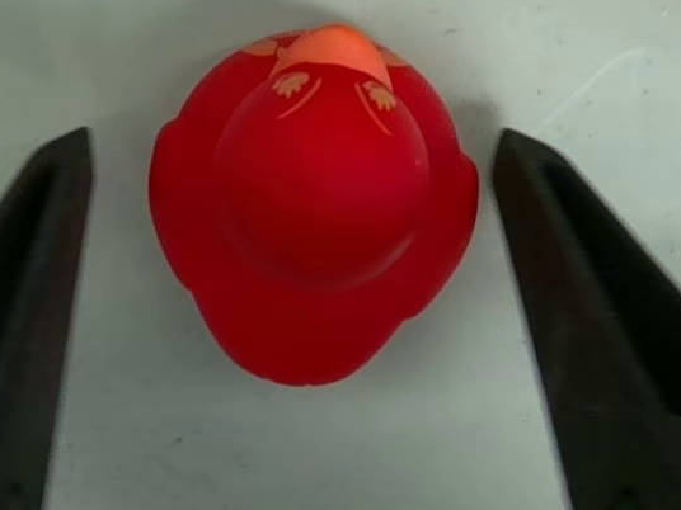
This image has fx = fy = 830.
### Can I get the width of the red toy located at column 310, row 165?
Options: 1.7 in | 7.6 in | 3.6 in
1.7 in

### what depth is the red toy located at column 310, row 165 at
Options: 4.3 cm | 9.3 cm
9.3 cm

